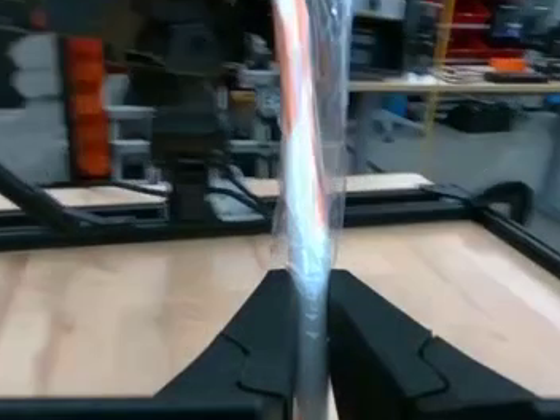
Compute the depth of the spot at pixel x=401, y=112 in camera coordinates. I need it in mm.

4397

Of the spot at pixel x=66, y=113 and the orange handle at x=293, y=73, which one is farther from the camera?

spot at pixel x=66, y=113

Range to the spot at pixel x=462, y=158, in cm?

372.3

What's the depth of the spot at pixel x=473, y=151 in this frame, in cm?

386.2

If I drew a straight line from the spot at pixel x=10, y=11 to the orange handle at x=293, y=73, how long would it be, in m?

0.125

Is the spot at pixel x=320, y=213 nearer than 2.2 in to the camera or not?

no

